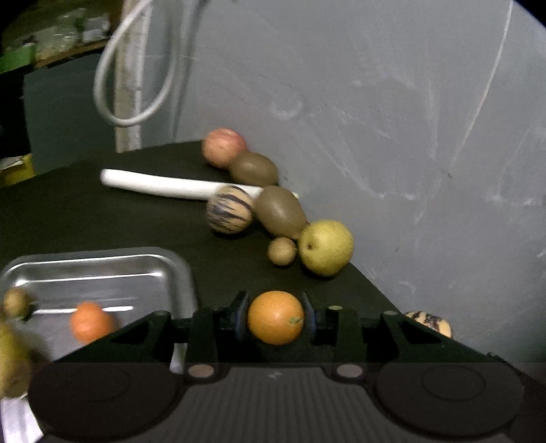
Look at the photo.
Q1. Could you tell me how far apart the grey wall located at (392, 119) and the red apple located at (224, 147) really are (meters)? Reply in plain English.
A1. The actual distance between the grey wall located at (392, 119) and the red apple located at (224, 147) is close to 0.224 m.

Q2. What's the camera depth reading for the metal tray located at (102, 269) (meters)? Reply in plain English.
A2. From where the picture was taken, the metal tray located at (102, 269) is about 0.187 m away.

Q3. does the point at (382, 170) sit further than 0.29 m away from the lens
(Y/N)
A3. N

Q4. farther from camera: the red apple located at (224, 147) or the yellow pear located at (325, 246)? Reply in plain English.
A4. Between the red apple located at (224, 147) and the yellow pear located at (325, 246), the one lying at greater depth is the red apple.

Q5. How far from the camera would you say the grey wall located at (392, 119) is (meters)? Reply in plain English.
A5. The camera depth at the grey wall located at (392, 119) is 0.199 m.

Q6. between the point at (408, 141) and the white tube located at (153, 184) which is further from camera
Reply in plain English.
A6. When the point at (408, 141) and the white tube located at (153, 184) are compared by camera distance, the farther is the white tube located at (153, 184).

Q7. Between the point at (80, 162) and the point at (406, 184), which is nearer the lens? Reply in plain English.
A7. Weighing the point at (406, 184) against the point at (80, 162) for camera distance, the nearer is the point at (406, 184).

